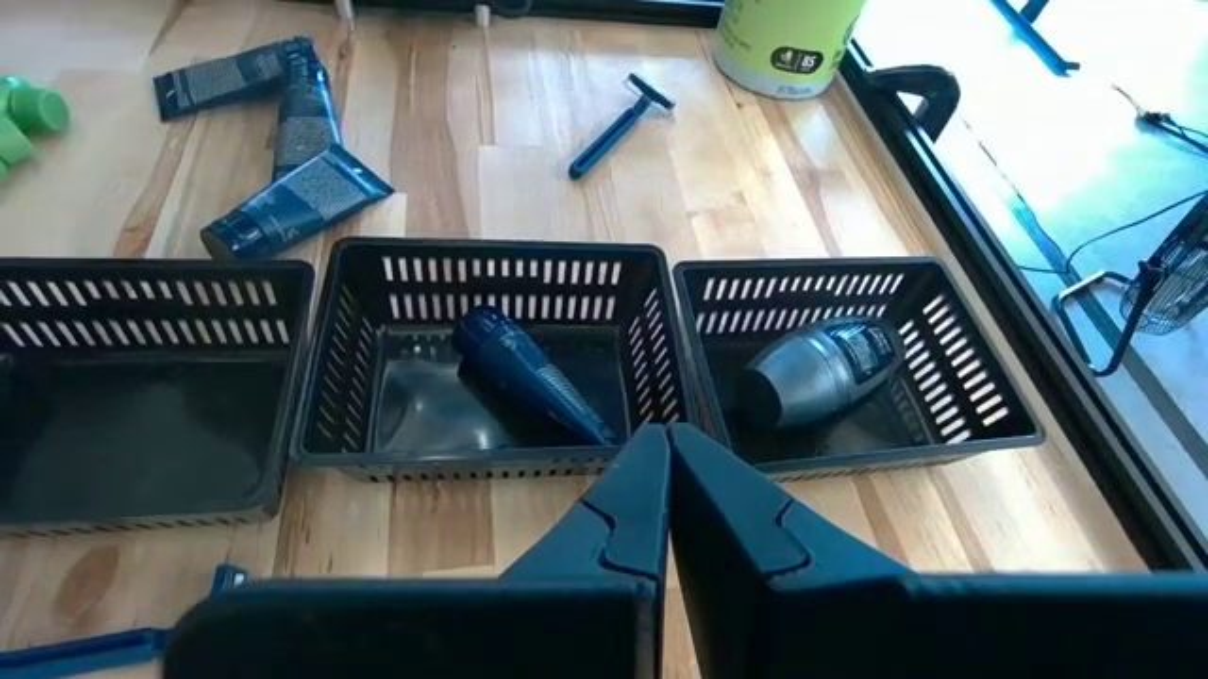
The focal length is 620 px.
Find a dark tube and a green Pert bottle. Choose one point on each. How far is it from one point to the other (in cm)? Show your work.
Dark tube: at (325, 191), depth: about 34.2 cm
Green Pert bottle: at (34, 114), depth: about 34.0 cm
Offset across the image: about 16.8 cm
Depth offset = 34.2 - 34.0 = 0.2 cm
Distance = sqrt(offset across the image^2 + depth offset^2) = sqrt(16.8^2 + 0.2^2) = 16.8 cm
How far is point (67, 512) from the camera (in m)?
0.239
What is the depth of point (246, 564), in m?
0.241
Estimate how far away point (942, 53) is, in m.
2.448
